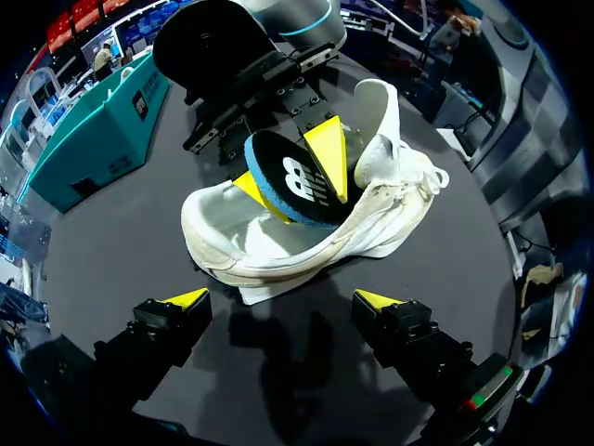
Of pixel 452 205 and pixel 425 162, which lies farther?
pixel 452 205

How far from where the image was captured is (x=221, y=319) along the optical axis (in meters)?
0.174

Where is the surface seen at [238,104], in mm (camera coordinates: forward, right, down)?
(115, -36, -81)

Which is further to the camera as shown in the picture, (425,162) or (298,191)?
(425,162)

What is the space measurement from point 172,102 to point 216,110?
0.395 m

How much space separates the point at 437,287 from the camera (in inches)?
7.36

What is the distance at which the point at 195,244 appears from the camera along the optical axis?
0.322 ft

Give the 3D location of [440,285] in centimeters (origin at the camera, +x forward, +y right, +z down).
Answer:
(18.8, 19.0, 8.0)

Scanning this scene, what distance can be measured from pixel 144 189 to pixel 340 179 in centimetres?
29.4

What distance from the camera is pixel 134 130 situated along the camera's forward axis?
0.222m

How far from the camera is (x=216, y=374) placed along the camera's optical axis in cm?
14.7

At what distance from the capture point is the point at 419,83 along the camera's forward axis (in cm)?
157.7

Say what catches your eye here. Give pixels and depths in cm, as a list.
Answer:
- insole (287, 176): 10.2 cm

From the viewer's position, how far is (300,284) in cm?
18.7

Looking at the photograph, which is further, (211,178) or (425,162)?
(211,178)

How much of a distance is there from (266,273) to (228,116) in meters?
0.108

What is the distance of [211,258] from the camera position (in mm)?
102

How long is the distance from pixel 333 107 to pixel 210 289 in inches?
14.26
